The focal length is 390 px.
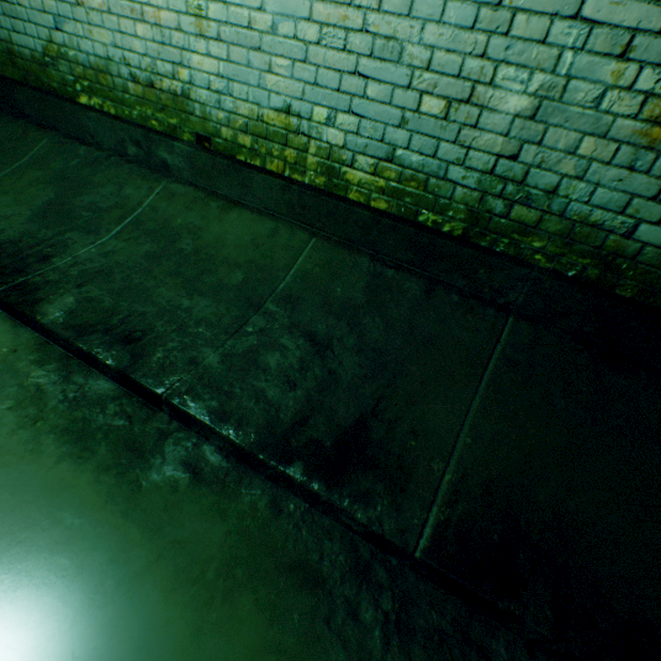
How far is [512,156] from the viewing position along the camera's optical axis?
1941 millimetres

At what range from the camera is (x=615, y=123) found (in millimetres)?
1695

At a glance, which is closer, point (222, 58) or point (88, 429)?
point (88, 429)

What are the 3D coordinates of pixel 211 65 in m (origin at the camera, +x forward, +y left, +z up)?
(2.50, 0.75, 1.67)

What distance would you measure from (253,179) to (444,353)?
1.68 m

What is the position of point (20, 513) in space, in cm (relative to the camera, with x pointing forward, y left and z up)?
(145, 113, -67)

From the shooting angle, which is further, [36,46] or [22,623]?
[36,46]

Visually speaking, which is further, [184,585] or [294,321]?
[294,321]

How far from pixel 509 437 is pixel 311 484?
0.95 meters

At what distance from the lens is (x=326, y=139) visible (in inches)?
93.2

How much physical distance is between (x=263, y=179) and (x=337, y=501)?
79.6 inches

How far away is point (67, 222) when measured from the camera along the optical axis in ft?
8.97

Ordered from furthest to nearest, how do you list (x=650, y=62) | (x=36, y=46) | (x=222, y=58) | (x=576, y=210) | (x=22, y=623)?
1. (x=36, y=46)
2. (x=222, y=58)
3. (x=576, y=210)
4. (x=650, y=62)
5. (x=22, y=623)

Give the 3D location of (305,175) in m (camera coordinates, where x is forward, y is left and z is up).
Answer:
(2.56, 0.16, 1.00)

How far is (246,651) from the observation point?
1240mm

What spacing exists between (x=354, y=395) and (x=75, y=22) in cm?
331

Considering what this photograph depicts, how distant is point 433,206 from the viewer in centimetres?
225

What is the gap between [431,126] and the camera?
205 cm

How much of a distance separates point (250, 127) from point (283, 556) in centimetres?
245

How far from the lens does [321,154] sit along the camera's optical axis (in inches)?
95.7

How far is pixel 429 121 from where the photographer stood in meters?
2.04

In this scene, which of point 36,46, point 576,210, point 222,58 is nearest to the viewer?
point 576,210

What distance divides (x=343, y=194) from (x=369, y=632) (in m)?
2.21
